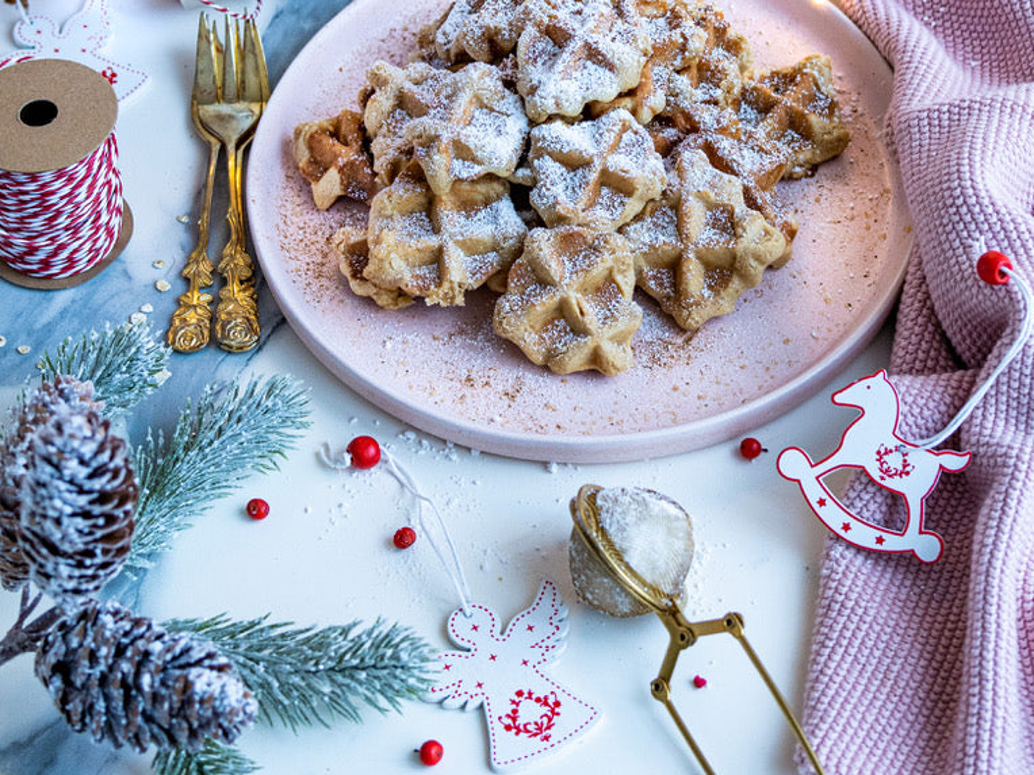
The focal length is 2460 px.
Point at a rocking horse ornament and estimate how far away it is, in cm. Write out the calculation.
Position in the image: (893, 448)
Opposite edges: (834, 534), (1018, 275)
Size in pixels = sqrt((1018 - 834)^2 + (534 - 275)^2) = 318 px
Physical size ≈ 11.5 cm
Depth = focal length * physical size / size in pixels = 2460 * 11.5 / 318 = 89.0 cm
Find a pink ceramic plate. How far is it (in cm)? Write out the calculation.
Position in the image: (670, 359)
Opposite edges: (253, 234), (908, 234)
Size in pixels = 908 - 253 = 655 px
Physical size ≈ 25.5 cm
Depth = focal length * physical size / size in pixels = 2460 * 25.5 / 655 = 95.8 cm
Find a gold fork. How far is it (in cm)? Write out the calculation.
Position in the image: (199, 265)
Opposite edges: (190, 349), (207, 16)
Size in pixels = sqrt((207 - 190)^2 + (349 - 16)^2) = 333 px
Physical size ≈ 13.1 cm
Depth = focal length * physical size / size in pixels = 2460 * 13.1 / 333 = 96.8 cm
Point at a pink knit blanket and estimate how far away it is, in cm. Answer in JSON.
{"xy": [1033, 190], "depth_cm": 97.4}
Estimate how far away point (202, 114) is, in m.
1.020
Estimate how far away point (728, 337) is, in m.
0.953
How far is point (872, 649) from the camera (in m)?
0.865
